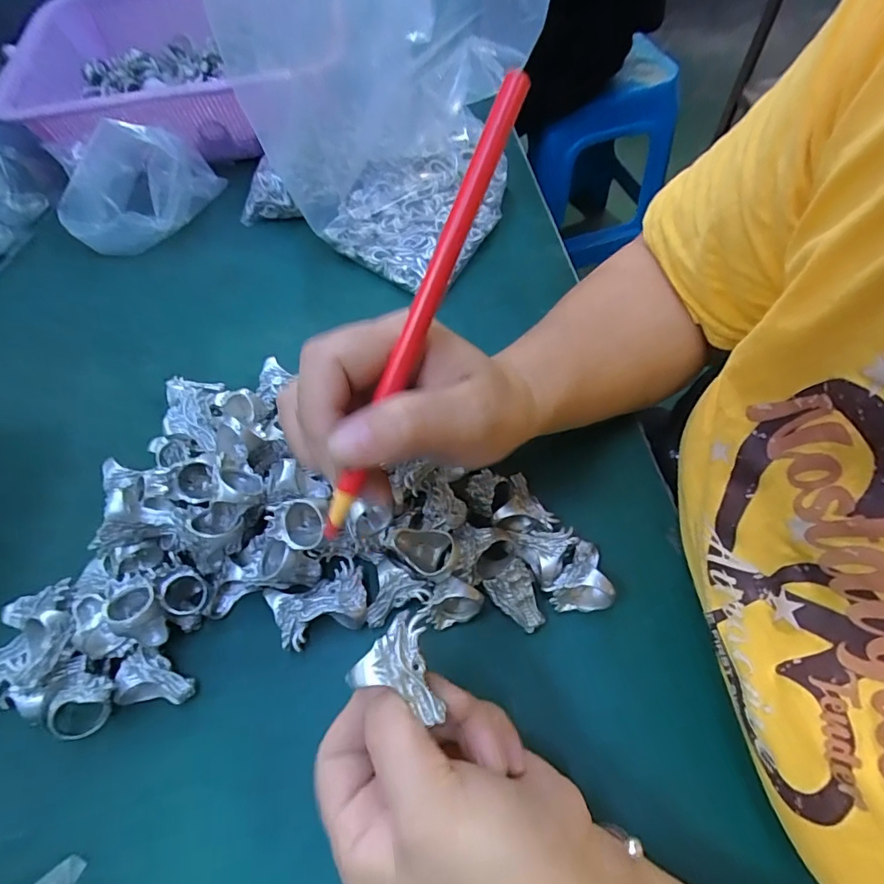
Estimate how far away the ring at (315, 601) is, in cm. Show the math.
Opposite edges: (275, 622), (365, 589)
Physical size across the line of sight ≈ 5.2 cm
Size in the image = √((365 − 275)² + (622 − 589)²) = 96 px
Focal length ≈ 500 px
Distance from the camera = focal length × physical size / size in the image = 500 × 5.2 / 96 = 27.1 cm
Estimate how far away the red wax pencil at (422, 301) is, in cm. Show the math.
Opposite edges: (521, 71), (329, 537)
Physical size across the line of sight ≈ 17.8 cm
Size in the image = √((521 − 329)² + (537 − 71)²) = 504 px
Distance from the camera = focal length × physical size / size in the image = 500 × 17.8 / 504 = 17.7 cm
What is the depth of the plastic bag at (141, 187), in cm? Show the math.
Opposite edges: (178, 137), (85, 245)
Physical size across the line of sight ≈ 12.0 cm
Size in the image = √((178 − 85)² + (245 − 137)²) = 143 px
Distance from the camera = focal length × physical size / size in the image = 500 × 12.0 / 143 = 42.0 cm
